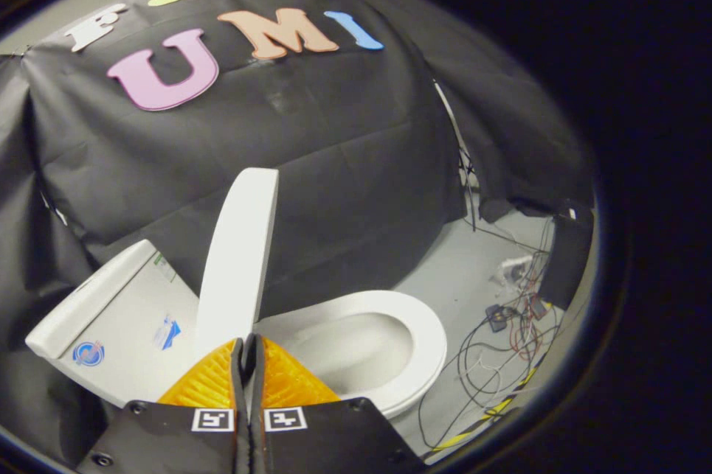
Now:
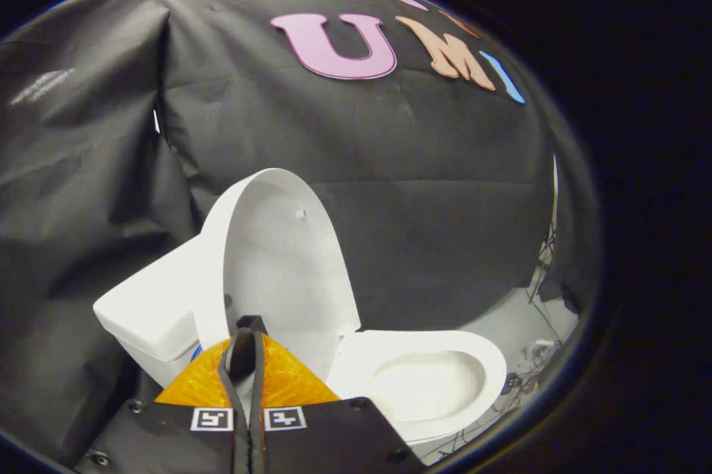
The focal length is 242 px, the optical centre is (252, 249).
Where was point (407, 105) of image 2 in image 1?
[240, 104]
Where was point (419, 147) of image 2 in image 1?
[262, 140]
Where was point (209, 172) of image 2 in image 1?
[94, 229]
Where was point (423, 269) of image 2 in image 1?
[321, 248]
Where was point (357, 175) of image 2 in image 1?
[212, 188]
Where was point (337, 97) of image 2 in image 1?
[172, 126]
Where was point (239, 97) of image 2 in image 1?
[97, 156]
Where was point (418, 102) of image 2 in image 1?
[250, 99]
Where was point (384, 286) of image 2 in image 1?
[289, 276]
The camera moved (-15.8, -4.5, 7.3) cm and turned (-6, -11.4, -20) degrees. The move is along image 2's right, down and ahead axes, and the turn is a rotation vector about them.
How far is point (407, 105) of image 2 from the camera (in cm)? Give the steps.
Same point in image 1: (240, 104)
Lens distortion: too large to triangulate
Estimated depth ≈ 39.2 cm
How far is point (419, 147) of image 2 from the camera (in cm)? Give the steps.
Same point in image 1: (262, 140)
Lens distortion: too large to triangulate
Estimated depth ≈ 43.7 cm
